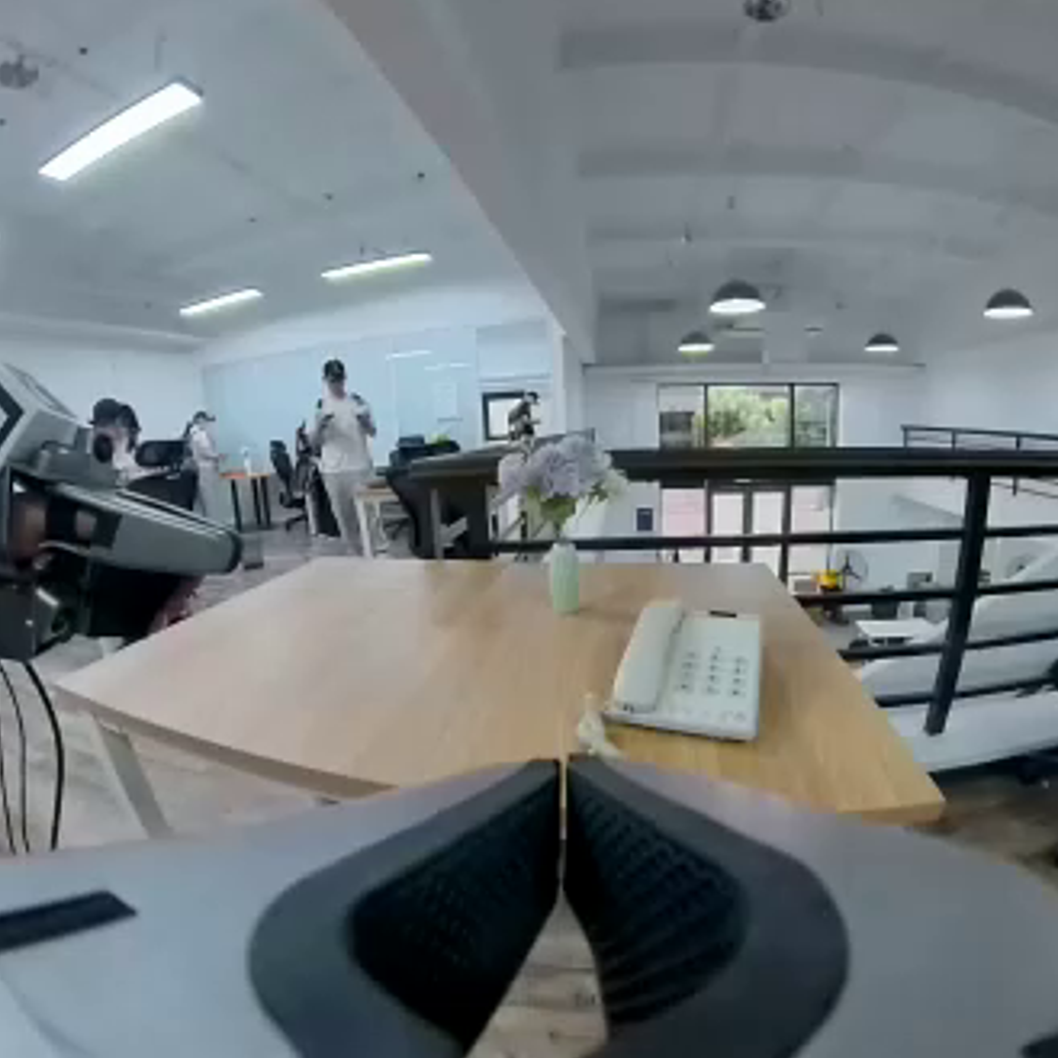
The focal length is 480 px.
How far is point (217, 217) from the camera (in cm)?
346.7
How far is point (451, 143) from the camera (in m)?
1.55
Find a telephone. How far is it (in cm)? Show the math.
Pixel: (693, 667)
Endpoints: (624, 657), (757, 682)
Span in the image = √((757 - 624)² + (682 - 657)²) = 135 px
Physical span ≈ 15.7 cm
Depth = focal length · physical span / span in the image = 480 · 15.7 / 135 = 55.8 cm
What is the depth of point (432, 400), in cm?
563.0
